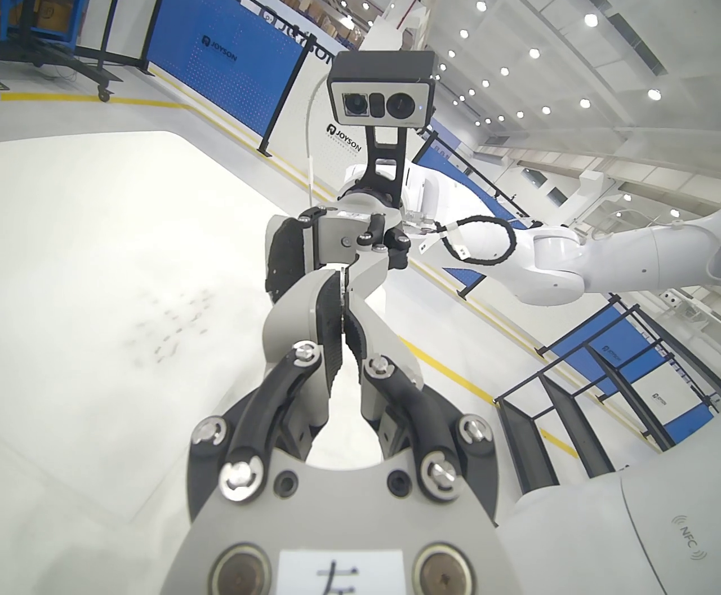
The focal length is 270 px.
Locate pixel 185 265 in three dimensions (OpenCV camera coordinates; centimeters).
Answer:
(-20.7, -4.0, 33.3)

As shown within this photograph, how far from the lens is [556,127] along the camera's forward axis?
518.6 cm

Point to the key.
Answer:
[342,281]

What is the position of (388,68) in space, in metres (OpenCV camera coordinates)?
(0.023, -0.135, 0.153)

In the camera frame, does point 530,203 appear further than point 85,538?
Yes

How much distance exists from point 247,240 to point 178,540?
39.2 centimetres

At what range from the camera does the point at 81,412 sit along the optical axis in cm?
18.1

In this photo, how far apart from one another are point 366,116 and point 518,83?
692.1 centimetres

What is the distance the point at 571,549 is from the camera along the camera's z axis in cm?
24.6

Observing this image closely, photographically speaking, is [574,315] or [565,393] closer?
[565,393]

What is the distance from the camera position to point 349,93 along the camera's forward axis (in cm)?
16.4

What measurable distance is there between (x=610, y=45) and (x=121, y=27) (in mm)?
5637

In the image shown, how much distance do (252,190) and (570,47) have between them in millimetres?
5609

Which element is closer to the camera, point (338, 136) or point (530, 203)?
point (338, 136)

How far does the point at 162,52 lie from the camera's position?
2.491 metres

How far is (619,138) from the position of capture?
4.264 metres

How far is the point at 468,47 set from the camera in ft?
15.656

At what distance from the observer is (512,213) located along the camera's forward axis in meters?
2.884
